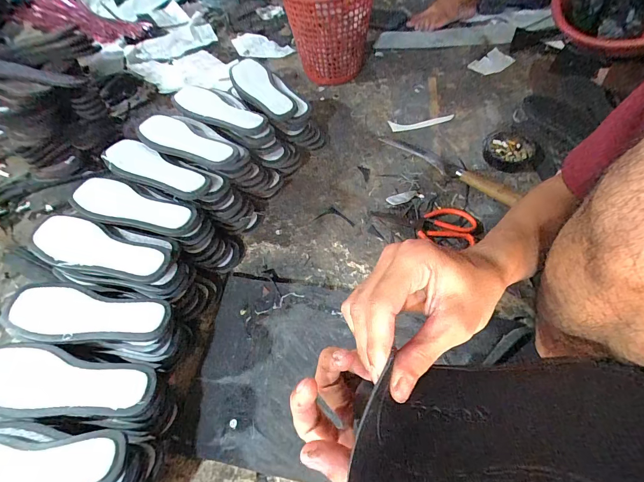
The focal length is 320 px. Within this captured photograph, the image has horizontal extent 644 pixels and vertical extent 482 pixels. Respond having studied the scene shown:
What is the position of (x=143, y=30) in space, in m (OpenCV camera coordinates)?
(-0.670, -0.791, 1.202)

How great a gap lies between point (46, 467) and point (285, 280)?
15.97 inches

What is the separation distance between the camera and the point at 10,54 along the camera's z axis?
75.6cm

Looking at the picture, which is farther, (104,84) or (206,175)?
(104,84)

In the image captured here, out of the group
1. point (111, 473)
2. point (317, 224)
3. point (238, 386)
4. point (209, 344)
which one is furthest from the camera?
point (317, 224)

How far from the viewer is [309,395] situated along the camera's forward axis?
187mm

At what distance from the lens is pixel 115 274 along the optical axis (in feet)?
1.577

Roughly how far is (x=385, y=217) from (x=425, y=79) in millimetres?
483

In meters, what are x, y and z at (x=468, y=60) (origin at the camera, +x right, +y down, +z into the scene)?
(0.416, -0.512, 0.908)

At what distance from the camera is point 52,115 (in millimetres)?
725

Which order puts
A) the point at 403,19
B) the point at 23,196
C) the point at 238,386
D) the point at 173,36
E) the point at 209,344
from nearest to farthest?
the point at 238,386, the point at 209,344, the point at 23,196, the point at 403,19, the point at 173,36

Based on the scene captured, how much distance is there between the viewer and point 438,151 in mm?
765

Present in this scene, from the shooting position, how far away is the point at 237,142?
0.650 metres

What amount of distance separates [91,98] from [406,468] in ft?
3.185

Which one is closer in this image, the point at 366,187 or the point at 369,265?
the point at 369,265

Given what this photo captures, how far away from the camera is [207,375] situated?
0.541 m

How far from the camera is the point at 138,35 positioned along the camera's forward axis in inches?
46.91

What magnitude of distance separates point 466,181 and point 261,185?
1.442ft

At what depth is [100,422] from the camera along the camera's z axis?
433mm

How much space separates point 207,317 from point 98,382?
19.9 centimetres

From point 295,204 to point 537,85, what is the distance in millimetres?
719

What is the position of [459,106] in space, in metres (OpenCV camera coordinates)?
(0.360, -0.353, 0.838)

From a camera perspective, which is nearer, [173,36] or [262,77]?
[262,77]
